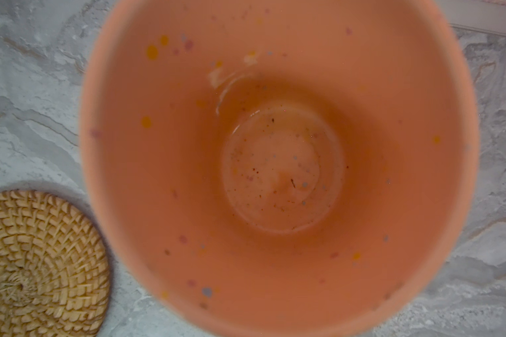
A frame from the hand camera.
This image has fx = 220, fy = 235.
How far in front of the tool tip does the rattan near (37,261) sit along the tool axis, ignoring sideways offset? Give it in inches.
1.6 inches

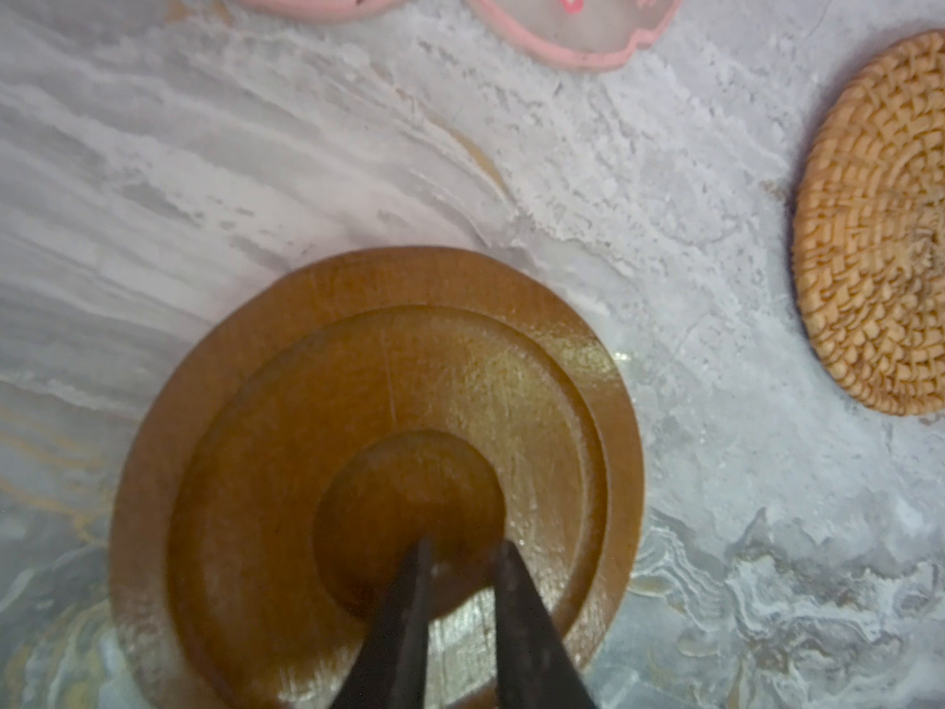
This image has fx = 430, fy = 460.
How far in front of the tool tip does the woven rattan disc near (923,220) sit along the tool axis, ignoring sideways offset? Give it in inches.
2.6 inches

